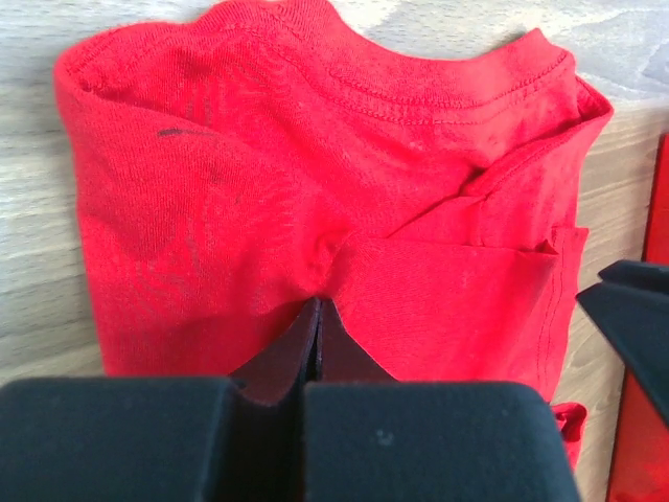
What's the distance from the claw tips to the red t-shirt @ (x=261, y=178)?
approximately 52 mm

